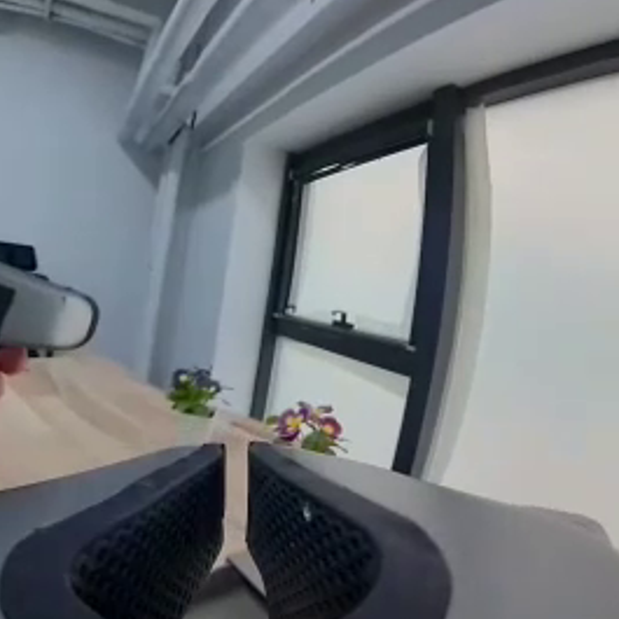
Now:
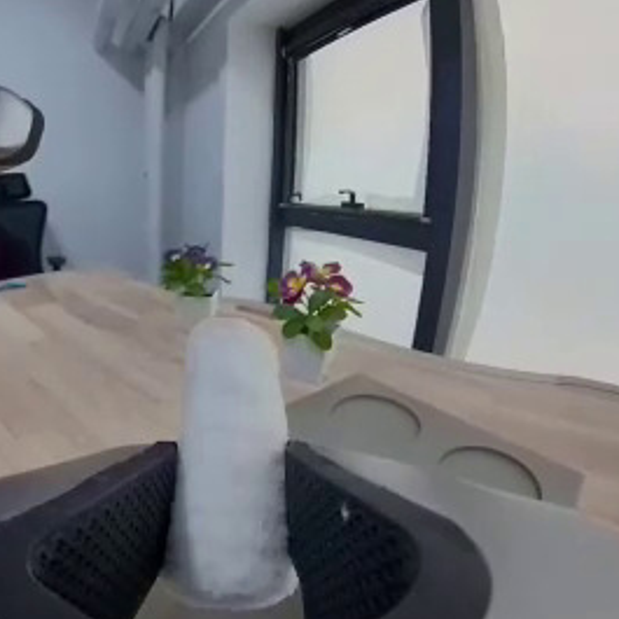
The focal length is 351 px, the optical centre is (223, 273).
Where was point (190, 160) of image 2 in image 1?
[193, 260]
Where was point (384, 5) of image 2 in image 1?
[386, 147]
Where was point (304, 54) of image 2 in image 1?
[310, 180]
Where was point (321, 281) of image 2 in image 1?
[315, 421]
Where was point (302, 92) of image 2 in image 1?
[305, 213]
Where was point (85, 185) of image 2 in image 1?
[91, 271]
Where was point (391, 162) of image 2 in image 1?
[381, 290]
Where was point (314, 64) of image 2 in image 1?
[318, 189]
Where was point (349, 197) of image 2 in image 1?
[340, 317]
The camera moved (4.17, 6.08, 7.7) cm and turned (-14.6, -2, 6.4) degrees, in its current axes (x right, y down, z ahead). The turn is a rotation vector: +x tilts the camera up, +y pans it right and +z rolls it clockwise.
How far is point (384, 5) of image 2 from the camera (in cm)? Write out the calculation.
Match in image 1: (386, 147)
Lens distortion: too large to triangulate
Depth ~ 94.9 cm
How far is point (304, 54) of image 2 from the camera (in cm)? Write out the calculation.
Match in image 1: (310, 180)
Lens distortion: too large to triangulate
Depth ~ 138.1 cm
